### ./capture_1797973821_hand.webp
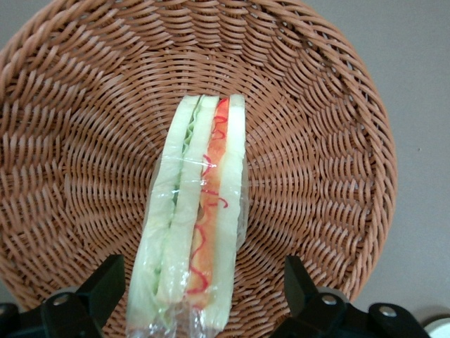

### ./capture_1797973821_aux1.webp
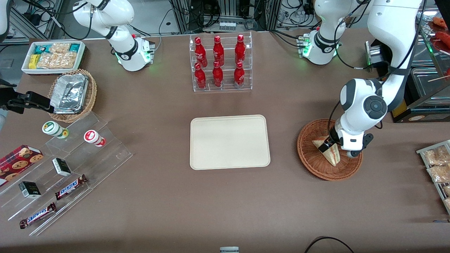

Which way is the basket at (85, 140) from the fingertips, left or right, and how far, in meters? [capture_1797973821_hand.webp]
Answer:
0.103 metres left
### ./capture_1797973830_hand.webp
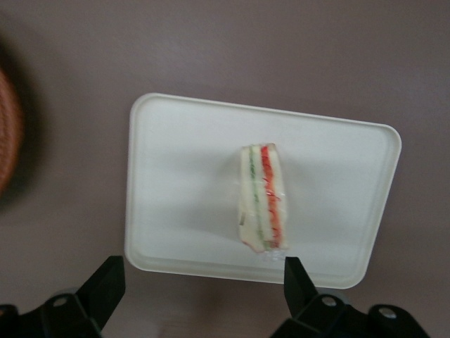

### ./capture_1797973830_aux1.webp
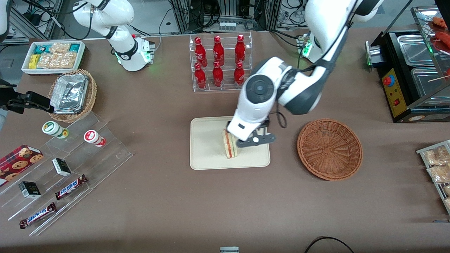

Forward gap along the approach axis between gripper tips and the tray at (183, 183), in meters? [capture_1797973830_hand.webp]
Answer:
0.239 metres
